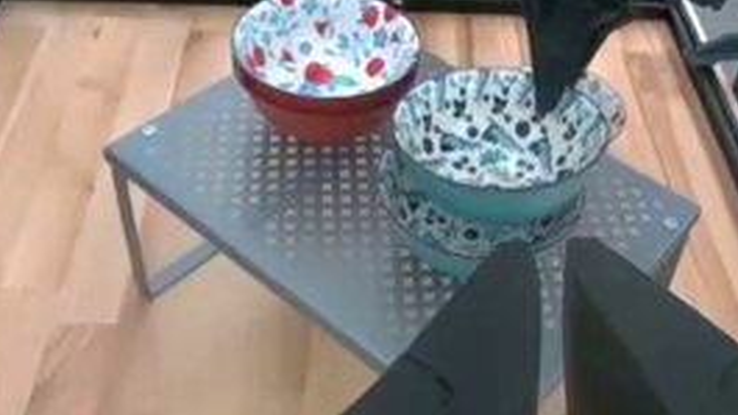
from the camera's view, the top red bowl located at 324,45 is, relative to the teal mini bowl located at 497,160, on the left.
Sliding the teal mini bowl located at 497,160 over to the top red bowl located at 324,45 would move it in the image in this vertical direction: up.
